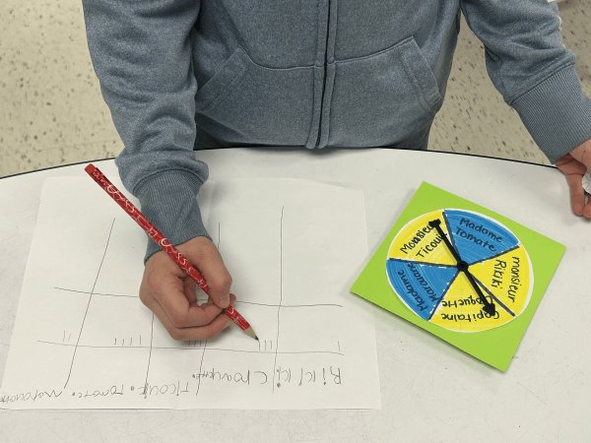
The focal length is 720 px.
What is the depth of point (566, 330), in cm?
55.1
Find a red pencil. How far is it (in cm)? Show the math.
Pixel: (163, 242)
Edge pixels: (88, 165), (257, 339)
Size in pixels = √((257 − 88)² + (339 − 165)²) = 243 px
True size ≈ 18.4 cm
Distance from the camera = focal length × true size ÷ size in pixels = 720 × 18.4 ÷ 243 = 54.5 cm
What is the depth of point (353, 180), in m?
0.640
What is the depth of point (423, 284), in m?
0.569
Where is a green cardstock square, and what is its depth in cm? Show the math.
Pixel: (467, 342)
Edge pixels: (378, 249), (538, 304)
Size in pixels = √((538 − 378)² + (304 − 249)²) = 169 px
True size ≈ 13.4 cm
Distance from the camera = focal length × true size ÷ size in pixels = 720 × 13.4 ÷ 169 = 57.1 cm
